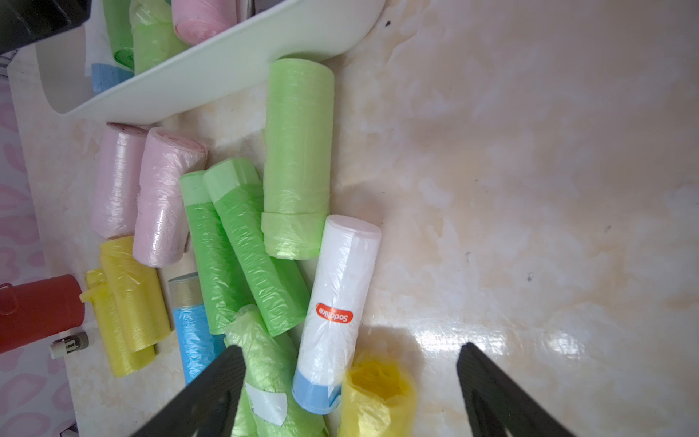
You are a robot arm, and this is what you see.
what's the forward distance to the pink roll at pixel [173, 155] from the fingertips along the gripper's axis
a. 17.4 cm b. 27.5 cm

a

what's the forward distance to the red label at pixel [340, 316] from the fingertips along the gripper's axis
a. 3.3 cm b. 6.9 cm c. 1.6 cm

b

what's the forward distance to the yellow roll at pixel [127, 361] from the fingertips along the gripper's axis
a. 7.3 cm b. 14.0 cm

b

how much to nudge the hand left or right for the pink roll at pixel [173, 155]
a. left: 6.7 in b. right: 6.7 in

a

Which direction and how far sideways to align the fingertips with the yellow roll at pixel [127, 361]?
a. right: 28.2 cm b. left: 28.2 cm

b

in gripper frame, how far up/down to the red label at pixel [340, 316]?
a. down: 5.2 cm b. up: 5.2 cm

a

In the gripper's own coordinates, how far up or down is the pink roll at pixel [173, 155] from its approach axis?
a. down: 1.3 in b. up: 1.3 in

b

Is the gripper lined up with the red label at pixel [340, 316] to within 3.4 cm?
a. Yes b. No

b

